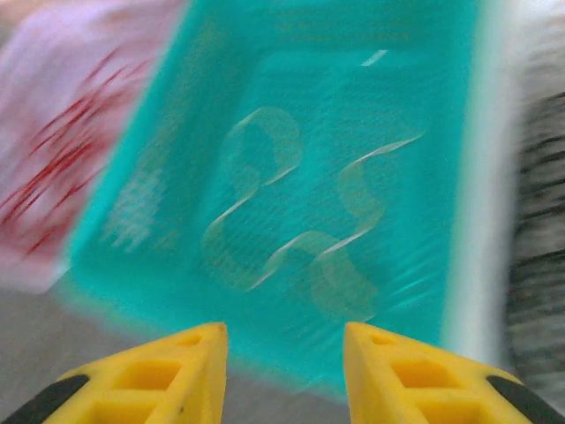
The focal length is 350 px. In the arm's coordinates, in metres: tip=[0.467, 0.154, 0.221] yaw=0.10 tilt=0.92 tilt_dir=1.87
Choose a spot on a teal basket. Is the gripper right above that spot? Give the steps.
Teal basket: pixel (274, 200)
Going straight down, the gripper lands at: (336, 355)
Gap right in the picture ~ -0.065 m
Gap up in the picture ~ 0.144 m
Picture right, in the arm's axes = (cos(yaw), sin(yaw)) = (cos(0.10), sin(0.10)) = (0.995, 0.100)
Picture up, in the arm's axes = (-sin(yaw), cos(yaw)) = (-0.100, 0.995)
Move = gap right * picture right + gap up * picture up = -0.065 * (0.995, 0.100) + 0.144 * (-0.100, 0.995) = (-0.079, 0.137) m
Goal = tip + move = (0.467, 0.154) + (-0.079, 0.137) = (0.388, 0.291) m
Distance to move = sqrt((-0.079)**2 + 0.137**2) = 0.158 m
Lined up (within 0.02 m)? 0.158 >= 0.02, so no
